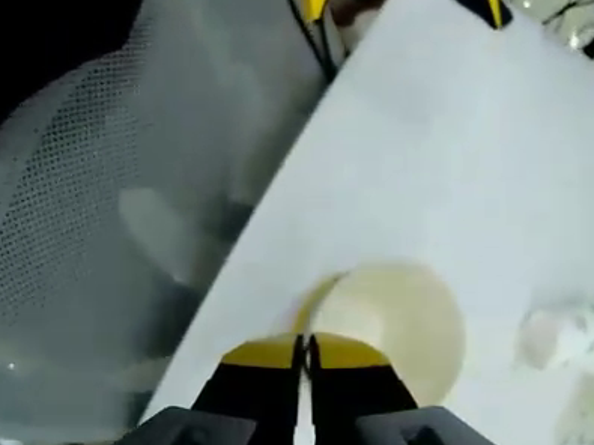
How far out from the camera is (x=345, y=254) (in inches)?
9.66

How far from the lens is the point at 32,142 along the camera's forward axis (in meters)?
0.132

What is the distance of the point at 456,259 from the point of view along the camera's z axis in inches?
9.56

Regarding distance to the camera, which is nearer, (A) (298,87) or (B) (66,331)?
(B) (66,331)

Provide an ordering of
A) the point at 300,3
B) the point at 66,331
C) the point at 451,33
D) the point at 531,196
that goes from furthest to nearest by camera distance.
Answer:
the point at 451,33 → the point at 531,196 → the point at 300,3 → the point at 66,331

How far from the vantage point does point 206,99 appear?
216mm

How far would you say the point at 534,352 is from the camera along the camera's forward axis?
0.200m

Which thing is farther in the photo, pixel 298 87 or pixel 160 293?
pixel 298 87

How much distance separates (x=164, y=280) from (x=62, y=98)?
16.3cm

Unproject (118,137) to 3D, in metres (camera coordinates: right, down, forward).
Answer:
(-0.116, -0.052, 0.178)

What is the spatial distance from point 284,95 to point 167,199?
13.7 cm

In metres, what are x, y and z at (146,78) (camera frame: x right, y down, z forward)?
(-0.098, -0.090, 0.174)

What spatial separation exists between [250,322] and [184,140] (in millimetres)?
144

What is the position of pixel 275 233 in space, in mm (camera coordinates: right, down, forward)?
(-16, 9, 250)

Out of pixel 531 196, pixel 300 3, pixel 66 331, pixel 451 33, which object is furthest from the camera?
pixel 451 33

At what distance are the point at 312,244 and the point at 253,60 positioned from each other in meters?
0.152

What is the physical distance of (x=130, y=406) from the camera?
219mm

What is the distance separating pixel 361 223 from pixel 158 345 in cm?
20.5

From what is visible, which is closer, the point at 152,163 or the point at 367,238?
the point at 152,163

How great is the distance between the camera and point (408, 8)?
12.58 inches

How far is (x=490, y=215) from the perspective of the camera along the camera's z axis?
0.252 metres

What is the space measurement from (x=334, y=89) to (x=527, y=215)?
0.226 metres

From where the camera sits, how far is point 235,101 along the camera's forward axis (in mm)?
235
